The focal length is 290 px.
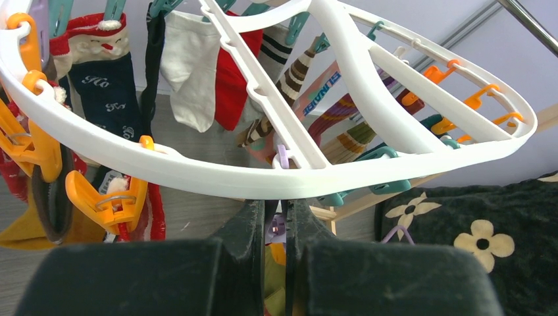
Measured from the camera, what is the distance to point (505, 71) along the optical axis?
0.69 meters

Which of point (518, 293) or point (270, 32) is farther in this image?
point (518, 293)

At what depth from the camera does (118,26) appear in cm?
30.4

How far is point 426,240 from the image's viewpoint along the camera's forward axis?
26.64 inches

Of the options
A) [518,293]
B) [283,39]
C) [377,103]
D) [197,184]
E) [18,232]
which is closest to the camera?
[197,184]

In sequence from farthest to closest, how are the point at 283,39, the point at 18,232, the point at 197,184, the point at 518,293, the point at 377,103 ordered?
the point at 518,293, the point at 283,39, the point at 18,232, the point at 377,103, the point at 197,184

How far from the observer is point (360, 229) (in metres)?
0.82

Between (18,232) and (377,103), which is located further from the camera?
(18,232)

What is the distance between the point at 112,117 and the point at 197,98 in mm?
146

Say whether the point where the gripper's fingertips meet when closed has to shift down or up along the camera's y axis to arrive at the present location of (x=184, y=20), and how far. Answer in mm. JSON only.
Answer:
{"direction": "up", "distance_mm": 202}

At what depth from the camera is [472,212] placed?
0.64 m

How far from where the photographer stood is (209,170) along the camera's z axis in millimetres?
103

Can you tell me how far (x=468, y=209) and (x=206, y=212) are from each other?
594mm

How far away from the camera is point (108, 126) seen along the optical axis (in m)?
0.43

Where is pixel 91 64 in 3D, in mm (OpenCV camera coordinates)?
(-225, -114, 336)

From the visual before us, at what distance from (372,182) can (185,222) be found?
51.2 centimetres

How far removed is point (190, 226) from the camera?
1.875 ft

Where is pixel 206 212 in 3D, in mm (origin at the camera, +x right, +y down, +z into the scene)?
(-154, 111, 603)

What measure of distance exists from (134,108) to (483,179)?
0.80 meters

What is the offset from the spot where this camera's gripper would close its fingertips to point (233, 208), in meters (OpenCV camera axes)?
(-0.100, 0.092, 0.495)

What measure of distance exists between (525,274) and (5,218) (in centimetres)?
88.4

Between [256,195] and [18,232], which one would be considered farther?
[18,232]

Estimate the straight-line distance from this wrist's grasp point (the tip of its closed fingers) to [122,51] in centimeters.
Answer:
30.9

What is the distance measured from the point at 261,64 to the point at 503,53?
63.7 cm

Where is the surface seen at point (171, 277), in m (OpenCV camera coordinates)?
(-0.012, 0.013, 0.032)

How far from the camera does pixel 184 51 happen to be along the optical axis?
0.41 m

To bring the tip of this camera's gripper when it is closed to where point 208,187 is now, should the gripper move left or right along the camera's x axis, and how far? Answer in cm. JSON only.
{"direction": "left", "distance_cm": 2.3}
